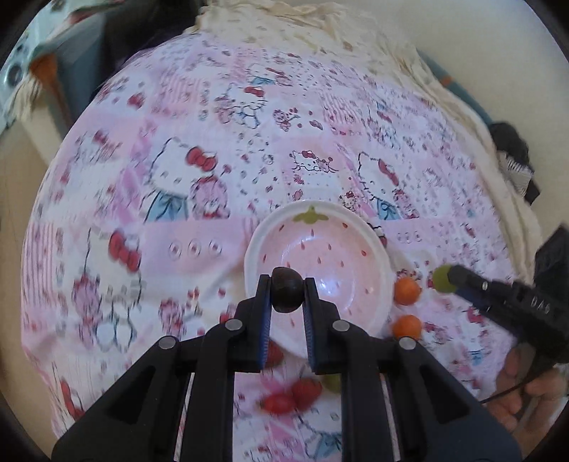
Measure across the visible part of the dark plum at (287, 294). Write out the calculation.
Actual size ≈ 2.6 cm
Endpoints: (287, 267), (287, 313)
Size in pixels = 313 − 267 = 46 px
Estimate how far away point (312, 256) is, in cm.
28.0
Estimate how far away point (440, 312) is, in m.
0.284
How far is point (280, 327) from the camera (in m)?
0.216
